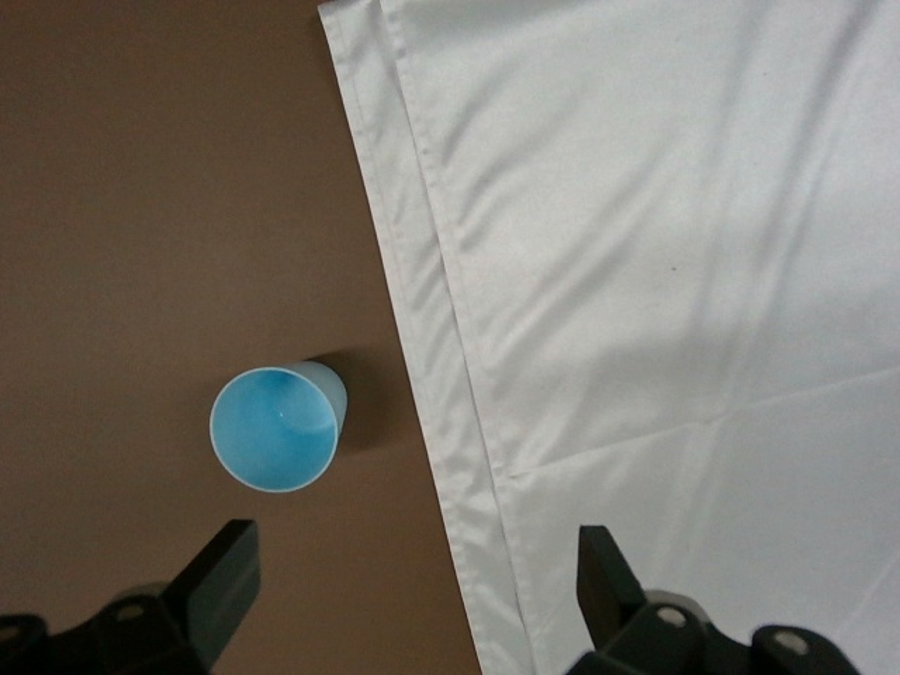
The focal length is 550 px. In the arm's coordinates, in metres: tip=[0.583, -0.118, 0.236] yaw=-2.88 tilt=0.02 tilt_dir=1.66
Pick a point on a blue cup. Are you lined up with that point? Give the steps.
Blue cup: pixel (276, 418)
Going straight down, the gripper lands at: (441, 393)
Gap right in the picture ≈ -0.122 m
Gap up in the picture ≈ -0.016 m
Picture right, in the arm's axes = (cos(yaw), sin(yaw)) = (cos(-2.88), sin(-2.88)) = (-0.966, -0.259)
Picture up, in the arm's axes = (-sin(yaw), cos(yaw)) = (0.259, -0.966)
Move = gap right × picture right + gap up × picture up = -0.122 × (-0.966, -0.259) + (-0.016) × (0.259, -0.966) = (0.114, 0.047) m
Goal = tip + move = (0.583, -0.118) + (0.114, 0.047) = (0.697, -0.071) m
Distance to move = √(0.114² + 0.047²) = 0.123 m
Lined up (within 0.02 m)? 0.123 ≥ 0.02, so no
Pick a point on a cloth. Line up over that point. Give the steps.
Cloth: pixel (636, 200)
Going straight down, the gripper lands at: (441, 393)
Gap right in the picture ≈ 0.140 m
Gap up in the picture ≈ 0.136 m
Picture right, in the arm's axes = (cos(yaw), sin(yaw)) = (cos(-2.88), sin(-2.88)) = (-0.966, -0.259)
Picture up, in the arm's axes = (-sin(yaw), cos(yaw)) = (0.259, -0.966)
Move = gap right × picture right + gap up × picture up = 0.140 × (-0.966, -0.259) + 0.136 × (0.259, -0.966) = (-0.100, -0.168) m
Goal = tip + move = (0.583, -0.118) + (-0.100, -0.168) = (0.483, -0.286) m
Distance to move = √((-0.100)² + (-0.168)²) = 0.196 m
Lined up to begin with (within 0.02 m)? 0.196 ≥ 0.02, so no
